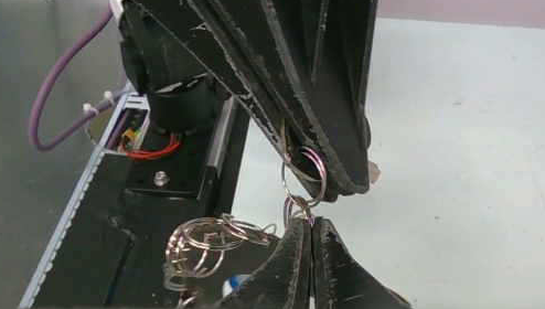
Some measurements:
Say which is more distant from the camera: the point at [54, 185] or the point at [102, 4]. -> The point at [102, 4].
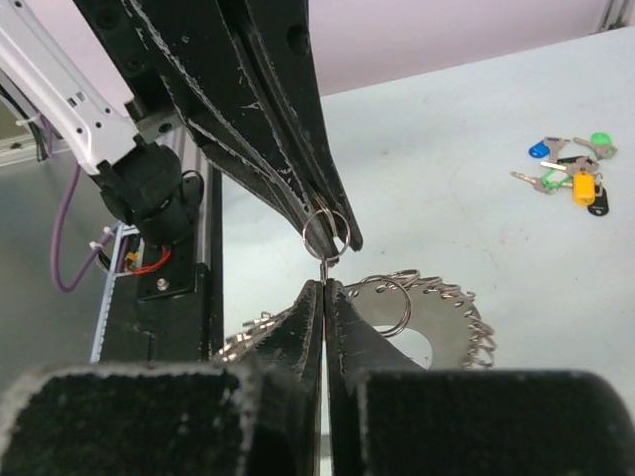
Say which is more distant from the camera: the point at [80, 108] or the point at [237, 234]. -> The point at [237, 234].
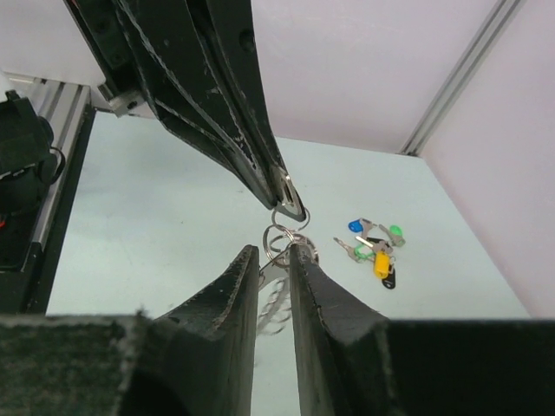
Say which is more distant from the camera: the point at [59, 330] or the point at [476, 279]. -> The point at [476, 279].
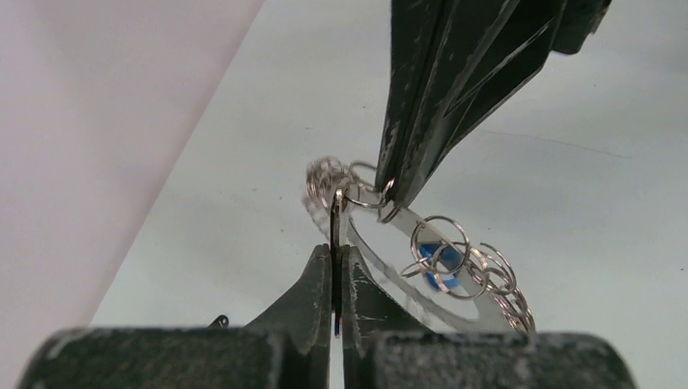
Say which is more distant from the camera: the point at [385, 296] or the point at [329, 51]. -> The point at [329, 51].
